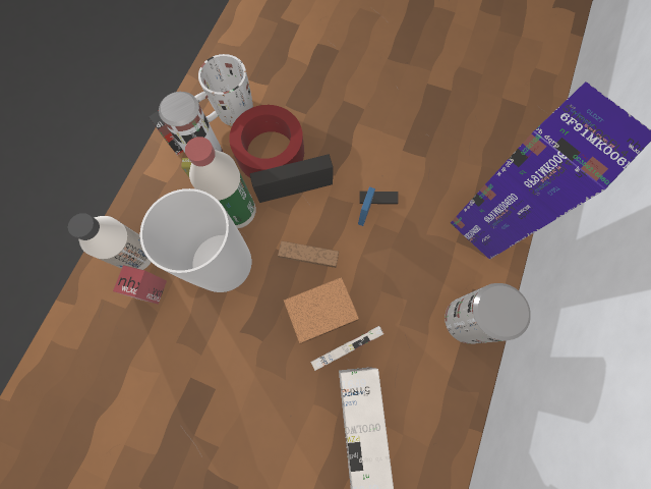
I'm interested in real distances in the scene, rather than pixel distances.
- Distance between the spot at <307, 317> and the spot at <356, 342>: 8 cm
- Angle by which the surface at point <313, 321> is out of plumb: 90°
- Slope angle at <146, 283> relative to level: 90°
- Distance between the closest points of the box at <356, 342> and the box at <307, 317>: 2 cm
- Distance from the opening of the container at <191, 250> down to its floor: 15 cm
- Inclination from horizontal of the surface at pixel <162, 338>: 0°
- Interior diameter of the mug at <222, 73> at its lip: 6 cm
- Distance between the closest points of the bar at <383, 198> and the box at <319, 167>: 4 cm
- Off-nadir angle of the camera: 16°
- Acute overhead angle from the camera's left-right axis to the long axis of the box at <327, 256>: 11°
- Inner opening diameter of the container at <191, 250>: 9 cm
